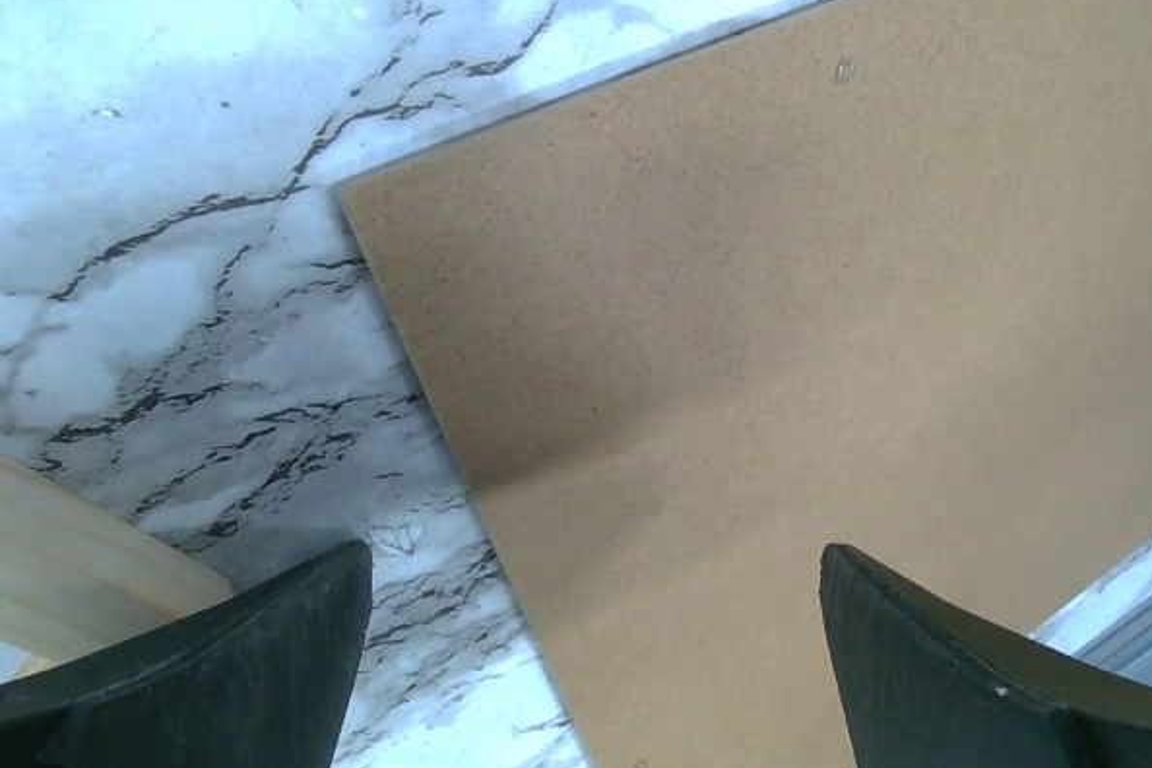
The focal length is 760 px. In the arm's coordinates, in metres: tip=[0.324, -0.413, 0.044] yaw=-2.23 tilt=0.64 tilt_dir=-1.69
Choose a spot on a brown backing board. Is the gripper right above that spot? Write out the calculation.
Brown backing board: at (739, 309)
Where the gripper would land: (534, 497)
Error right in the image ≈ 0.053 m
Error up in the image ≈ 0.033 m
Image right, in the arm's axes = (cos(yaw), sin(yaw)) = (cos(-2.23), sin(-2.23)) = (-0.612, -0.790)
Image up, in the arm's axes = (-sin(yaw), cos(yaw)) = (0.790, -0.612)
Move = error right * image right + error up * image up = 0.053 * (-0.612, -0.790) + 0.033 * (0.790, -0.612) = (-0.006, -0.062) m
New position = tip + move = (0.324, -0.413) + (-0.006, -0.062) = (0.318, -0.475) m
Length of the move = sqrt((-0.006)^2 + (-0.062)^2) = 0.062 m
Lined up (within 0.02 m)? 0.062 >= 0.02, so no
